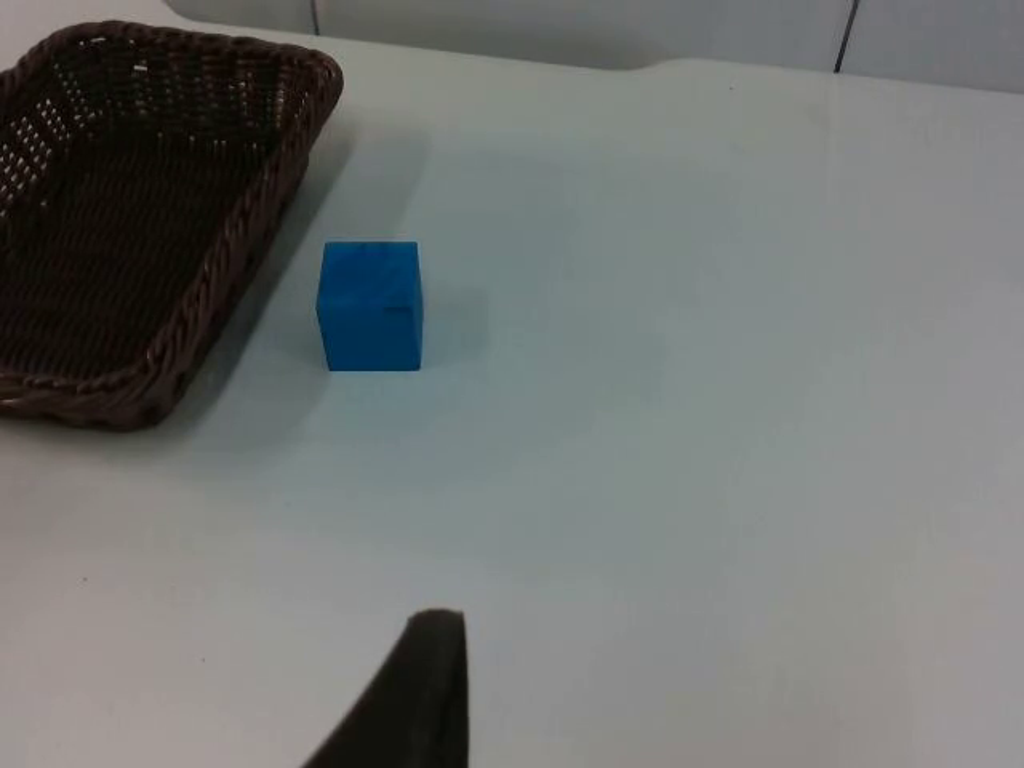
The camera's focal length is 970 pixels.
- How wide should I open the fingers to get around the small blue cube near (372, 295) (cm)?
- 5.0 centimetres
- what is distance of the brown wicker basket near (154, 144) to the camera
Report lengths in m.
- 0.593 metres
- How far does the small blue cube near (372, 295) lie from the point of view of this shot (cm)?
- 47.1 centimetres
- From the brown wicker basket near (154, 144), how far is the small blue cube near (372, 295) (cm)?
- 21.8 centimetres
